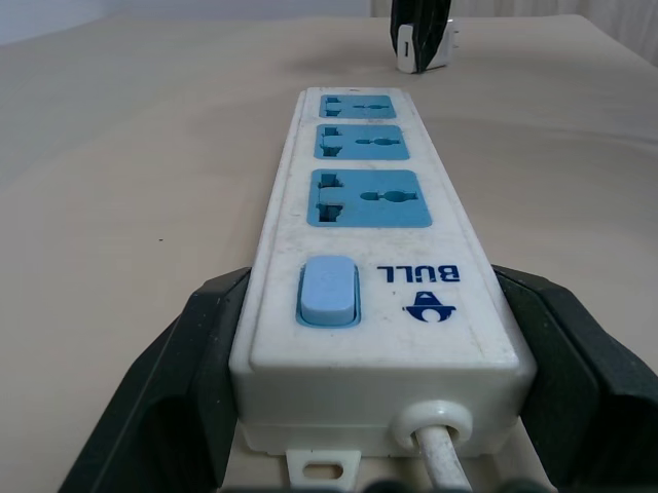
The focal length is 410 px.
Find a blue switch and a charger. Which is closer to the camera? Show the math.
Blue switch: at (329, 292), depth ≈ 8.0 cm
Charger: at (406, 49), depth ≈ 33.7 cm
Compare the depths: 8.0 < 33.7
Closer: blue switch
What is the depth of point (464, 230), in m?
0.10
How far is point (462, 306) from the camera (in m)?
0.08
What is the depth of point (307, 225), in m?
0.11
